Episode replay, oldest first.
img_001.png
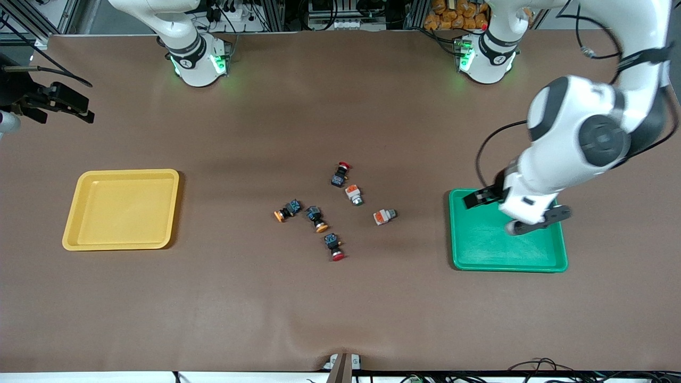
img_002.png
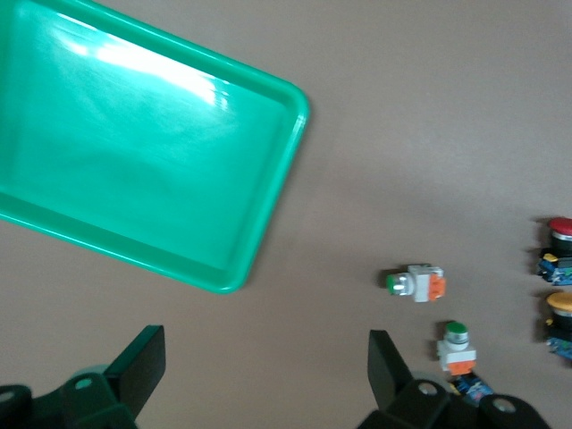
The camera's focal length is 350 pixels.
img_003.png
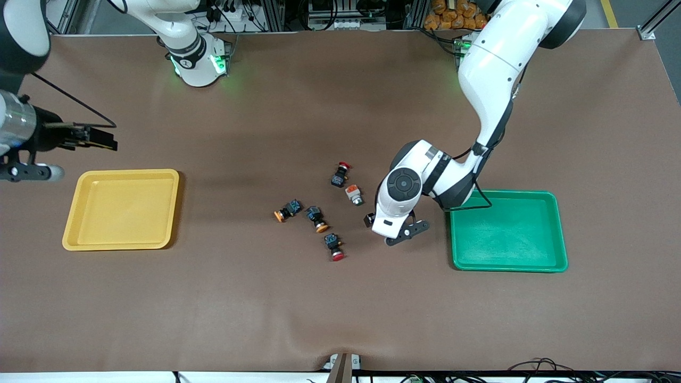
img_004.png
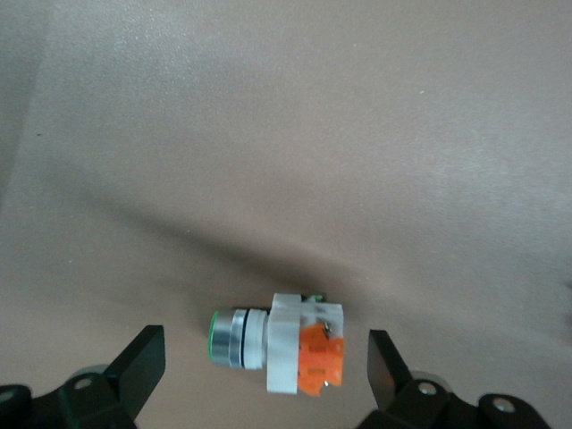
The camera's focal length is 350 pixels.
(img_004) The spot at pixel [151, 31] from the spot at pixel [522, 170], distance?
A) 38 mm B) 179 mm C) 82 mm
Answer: B)
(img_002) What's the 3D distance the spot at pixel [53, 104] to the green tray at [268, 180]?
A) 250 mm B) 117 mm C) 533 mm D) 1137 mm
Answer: A)
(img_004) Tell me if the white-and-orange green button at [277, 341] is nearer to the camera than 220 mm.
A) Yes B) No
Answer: A)
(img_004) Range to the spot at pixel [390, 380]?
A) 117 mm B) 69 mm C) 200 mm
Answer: A)
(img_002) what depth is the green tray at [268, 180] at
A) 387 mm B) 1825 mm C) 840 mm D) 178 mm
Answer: A)
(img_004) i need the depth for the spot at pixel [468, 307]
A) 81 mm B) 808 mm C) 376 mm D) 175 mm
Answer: D)
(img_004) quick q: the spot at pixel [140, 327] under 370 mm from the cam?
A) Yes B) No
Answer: A)
